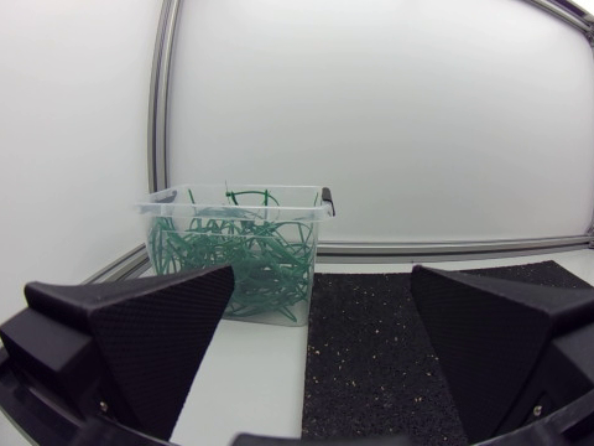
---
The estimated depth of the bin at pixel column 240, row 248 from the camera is 34.2 centimeters.
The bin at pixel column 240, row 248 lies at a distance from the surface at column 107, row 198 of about 32.8 centimeters.
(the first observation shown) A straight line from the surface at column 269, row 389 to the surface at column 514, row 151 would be 74.4 centimeters long.
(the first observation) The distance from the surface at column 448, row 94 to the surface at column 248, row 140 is 47.8 centimeters.
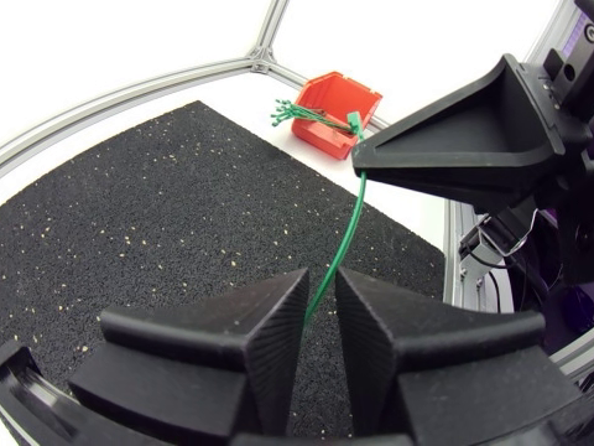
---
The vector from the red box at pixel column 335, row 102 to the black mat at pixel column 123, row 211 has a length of 56.4 centimeters.
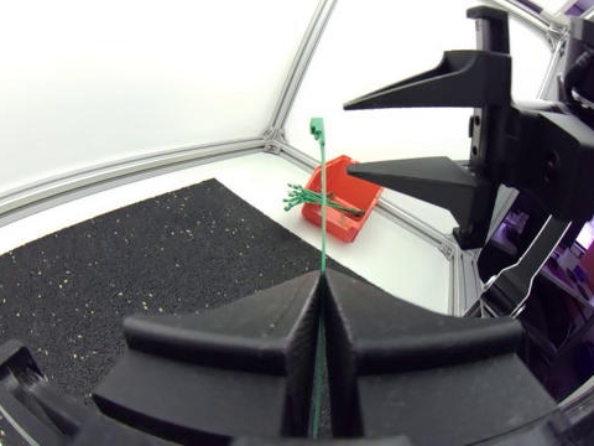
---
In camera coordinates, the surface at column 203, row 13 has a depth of 43.8 centimeters.
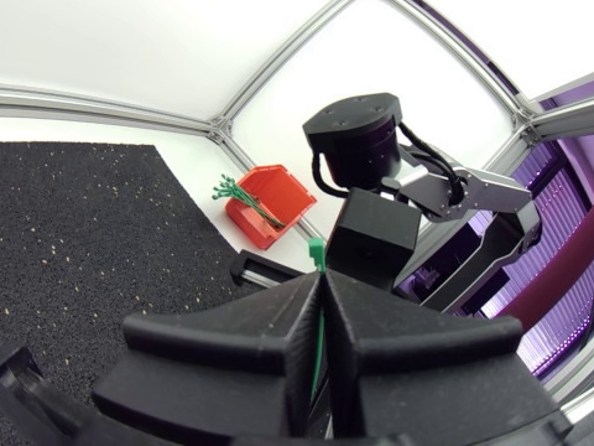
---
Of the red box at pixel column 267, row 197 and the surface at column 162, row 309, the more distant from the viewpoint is the red box at pixel column 267, row 197.
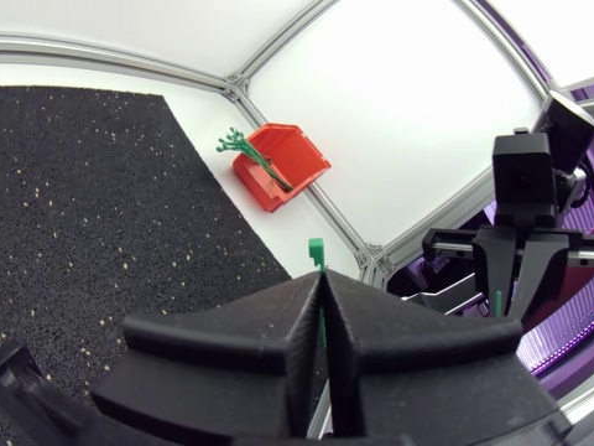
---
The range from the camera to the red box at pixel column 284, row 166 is 72.1 centimeters.
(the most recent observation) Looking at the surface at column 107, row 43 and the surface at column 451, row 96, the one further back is the surface at column 451, row 96.
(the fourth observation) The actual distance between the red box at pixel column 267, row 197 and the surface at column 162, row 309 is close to 49.8 centimeters.
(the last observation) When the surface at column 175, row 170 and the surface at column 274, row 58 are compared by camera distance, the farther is the surface at column 274, row 58.
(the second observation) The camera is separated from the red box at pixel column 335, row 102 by 66.7 centimeters.
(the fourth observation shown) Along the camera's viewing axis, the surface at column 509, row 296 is 218.4 centimeters out.
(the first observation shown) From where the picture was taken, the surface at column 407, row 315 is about 37.3 centimeters away.
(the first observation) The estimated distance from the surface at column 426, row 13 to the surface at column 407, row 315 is 65.8 centimeters.
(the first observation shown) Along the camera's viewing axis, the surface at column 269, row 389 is 26.2 centimeters out.
